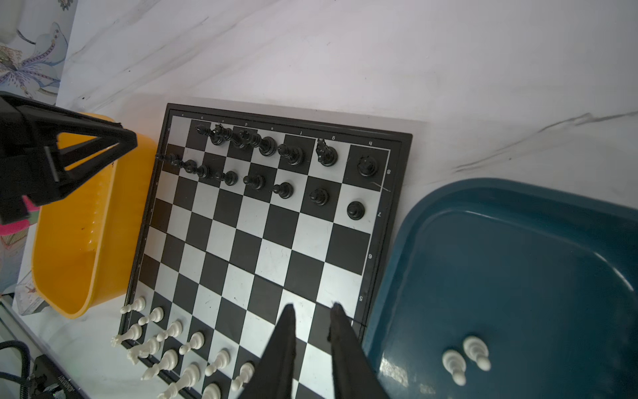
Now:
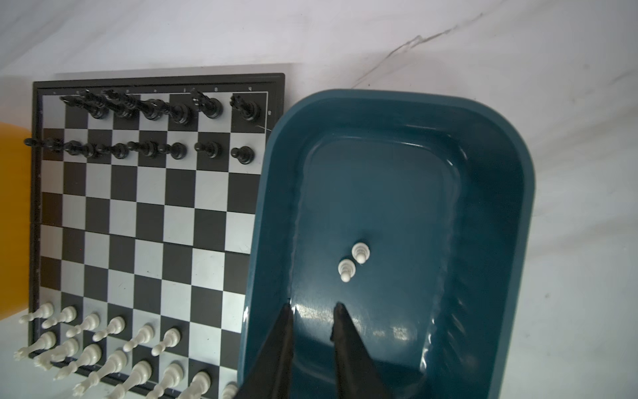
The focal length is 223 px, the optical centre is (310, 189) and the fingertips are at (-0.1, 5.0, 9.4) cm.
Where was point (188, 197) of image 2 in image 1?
[287, 237]
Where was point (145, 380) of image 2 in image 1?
out of view
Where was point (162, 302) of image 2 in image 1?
[243, 332]
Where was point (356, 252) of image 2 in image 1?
[471, 350]
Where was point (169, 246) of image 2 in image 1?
[260, 280]
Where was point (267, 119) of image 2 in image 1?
[385, 178]
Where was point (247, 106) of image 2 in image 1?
[371, 165]
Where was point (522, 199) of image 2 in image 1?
out of view
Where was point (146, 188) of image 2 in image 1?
[248, 218]
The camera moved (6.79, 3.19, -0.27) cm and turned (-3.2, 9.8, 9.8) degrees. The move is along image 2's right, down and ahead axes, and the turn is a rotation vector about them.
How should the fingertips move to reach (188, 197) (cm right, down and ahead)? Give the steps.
In image 1: (287, 237)
Lens distortion: small
Without the rotation = (287, 237) rotated by (3.2, -9.8, -9.8) degrees = (256, 232)
Shift in x = 256 - 188 = 68 px
Pixels from centre = 256 - 310 = -54 px
Depth = (focal length * move right - pixels from centre * move ahead) / shift = (223 * 6.79 - (-54) * (-0.27)) / 68 = (1514.17 - 14.58) / 68 = 1499.59 / 68 = 22.1 cm
Right of the camera = (x - centre x) * depth / focal length = (188 - 310) * 22.1 / 223 = -12.1 cm
Down from the camera = (y - centre y) * depth / focal length = (197 - 189) * 22.1 / 223 = 0.8 cm
From the fingertips = (right, down, depth) - fingertips = (-12.1, 0.8, 22.1) - (-0.1, 5.0, 9.4) = (-12.0, -4.2, 12.7) cm
Between the fingers? no
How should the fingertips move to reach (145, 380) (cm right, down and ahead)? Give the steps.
In image 1: out of view, so can't triangulate
Depth ≈ 23.2 cm
Right of the camera ≈ -17.1 cm
Down from the camera ≈ 18.7 cm
From the fingertips = (right, down, depth) - fingertips = (-17.1, 18.7, 23.2) - (-0.1, 5.0, 9.4) = (-17.0, 13.7, 13.8) cm
Between the fingers? no
